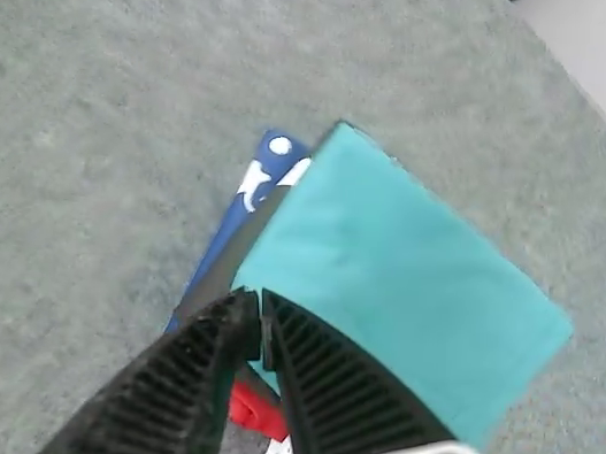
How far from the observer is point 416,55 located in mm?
366

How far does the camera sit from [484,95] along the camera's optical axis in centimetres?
39.0

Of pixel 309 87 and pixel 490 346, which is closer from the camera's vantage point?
pixel 490 346

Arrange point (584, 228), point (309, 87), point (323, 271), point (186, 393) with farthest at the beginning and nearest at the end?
point (584, 228) > point (309, 87) > point (323, 271) > point (186, 393)

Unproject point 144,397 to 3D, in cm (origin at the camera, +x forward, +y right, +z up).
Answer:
(9.3, -2.9, -3.1)

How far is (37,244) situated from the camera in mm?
266

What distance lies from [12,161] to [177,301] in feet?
0.367

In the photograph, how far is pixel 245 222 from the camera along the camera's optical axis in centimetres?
28.2

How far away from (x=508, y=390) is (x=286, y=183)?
0.541 ft

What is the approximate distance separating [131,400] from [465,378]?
22.7 cm

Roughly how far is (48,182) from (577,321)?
0.398 metres

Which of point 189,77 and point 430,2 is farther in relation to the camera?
point 430,2

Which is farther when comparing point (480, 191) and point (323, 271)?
point (480, 191)

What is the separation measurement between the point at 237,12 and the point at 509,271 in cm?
21.7

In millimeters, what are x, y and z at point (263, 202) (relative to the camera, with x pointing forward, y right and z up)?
(282, -21, 13)

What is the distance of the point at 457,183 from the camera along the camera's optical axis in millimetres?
378

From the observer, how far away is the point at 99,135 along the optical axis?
0.918 feet

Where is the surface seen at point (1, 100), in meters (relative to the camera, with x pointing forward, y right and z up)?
(0.261, -0.151, 0.063)

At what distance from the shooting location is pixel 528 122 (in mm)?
406

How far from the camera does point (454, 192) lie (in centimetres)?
37.7

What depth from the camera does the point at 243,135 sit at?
31.3cm

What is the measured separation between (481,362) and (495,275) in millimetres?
47

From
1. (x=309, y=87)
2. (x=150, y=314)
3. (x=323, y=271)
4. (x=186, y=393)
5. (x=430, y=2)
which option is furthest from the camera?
(x=430, y=2)
